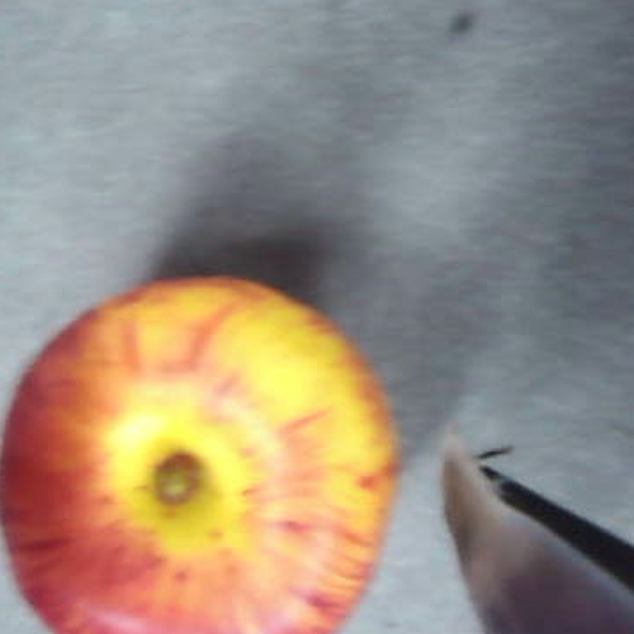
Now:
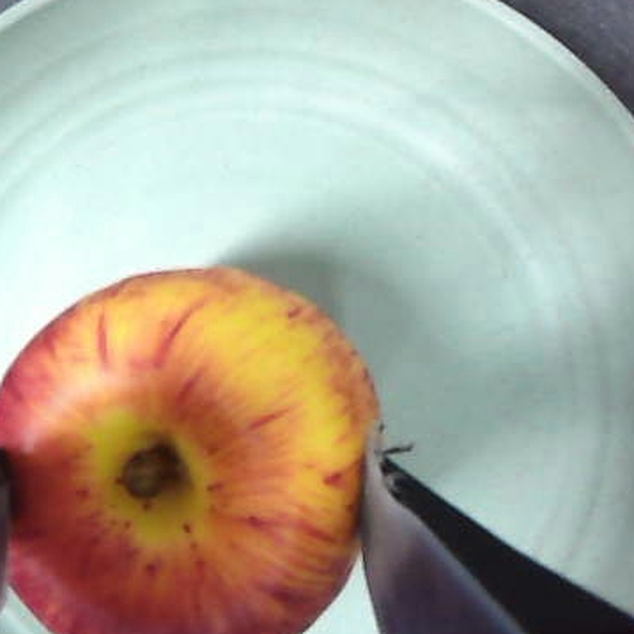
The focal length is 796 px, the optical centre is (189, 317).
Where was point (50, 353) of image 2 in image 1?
moved
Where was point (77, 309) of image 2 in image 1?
moved
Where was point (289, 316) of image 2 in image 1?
moved
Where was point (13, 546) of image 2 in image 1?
moved
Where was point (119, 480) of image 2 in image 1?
moved
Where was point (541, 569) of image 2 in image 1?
on the gripper
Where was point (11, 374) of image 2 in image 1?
moved
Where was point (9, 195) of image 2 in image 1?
out of view
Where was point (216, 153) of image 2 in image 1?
out of view
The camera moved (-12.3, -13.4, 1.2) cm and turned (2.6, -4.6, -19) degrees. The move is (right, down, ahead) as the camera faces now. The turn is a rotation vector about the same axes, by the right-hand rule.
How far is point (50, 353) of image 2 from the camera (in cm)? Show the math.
Match in image 1: it moved, so can't triangulate
Estimated depth ≈ 12.8 cm
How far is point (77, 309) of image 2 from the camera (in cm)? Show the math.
Match in image 1: it moved, so can't triangulate
Estimated depth ≈ 13.3 cm
